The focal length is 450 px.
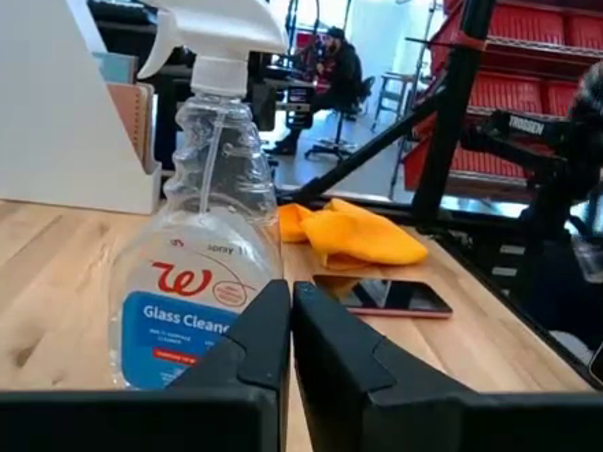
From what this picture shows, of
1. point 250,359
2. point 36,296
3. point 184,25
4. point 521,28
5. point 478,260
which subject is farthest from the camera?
point 521,28

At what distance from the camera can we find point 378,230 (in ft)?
1.999

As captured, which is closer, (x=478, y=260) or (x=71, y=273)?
(x=71, y=273)

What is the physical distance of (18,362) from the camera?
315 millimetres

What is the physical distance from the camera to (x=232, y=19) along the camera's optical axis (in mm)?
242

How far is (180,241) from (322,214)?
32.5 cm

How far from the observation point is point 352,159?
0.763 m

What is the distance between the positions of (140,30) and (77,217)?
0.610 metres

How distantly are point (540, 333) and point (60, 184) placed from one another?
638 mm

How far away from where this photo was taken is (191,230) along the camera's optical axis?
25.8cm

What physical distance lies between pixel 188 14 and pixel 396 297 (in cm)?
38.2

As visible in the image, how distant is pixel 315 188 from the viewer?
77.7 centimetres

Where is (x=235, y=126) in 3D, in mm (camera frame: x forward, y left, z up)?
(247, 38, 56)

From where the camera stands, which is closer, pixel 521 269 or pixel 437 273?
pixel 437 273

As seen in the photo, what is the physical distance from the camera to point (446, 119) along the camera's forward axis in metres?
0.758

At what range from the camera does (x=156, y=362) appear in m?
0.287

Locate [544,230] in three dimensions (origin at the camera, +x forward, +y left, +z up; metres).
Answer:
(0.850, -0.436, -0.009)

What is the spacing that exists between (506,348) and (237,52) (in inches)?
15.33

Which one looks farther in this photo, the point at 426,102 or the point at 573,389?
the point at 426,102

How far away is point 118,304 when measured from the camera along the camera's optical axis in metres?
0.281

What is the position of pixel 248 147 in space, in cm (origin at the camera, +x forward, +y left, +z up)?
(25.3, 3.1, 4.5)

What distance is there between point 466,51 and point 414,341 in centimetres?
50.9

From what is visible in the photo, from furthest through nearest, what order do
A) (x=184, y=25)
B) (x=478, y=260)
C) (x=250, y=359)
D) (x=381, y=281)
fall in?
(x=478, y=260)
(x=381, y=281)
(x=184, y=25)
(x=250, y=359)
